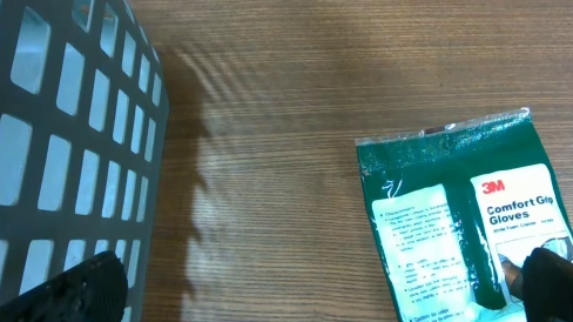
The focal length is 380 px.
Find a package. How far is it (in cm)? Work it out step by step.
Position in the image: (466, 206)
Edges: (379, 254), (568, 219)
Apparent size = sqrt((568 - 379)^2 + (254 - 219)^2) = 192 px
Real size ≈ 13.0 cm
Depth = focal length * real size / apparent size = 380 * 13.0 / 192 = 25.7 cm
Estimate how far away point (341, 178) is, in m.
0.28
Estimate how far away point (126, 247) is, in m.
0.21
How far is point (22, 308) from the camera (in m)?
0.07
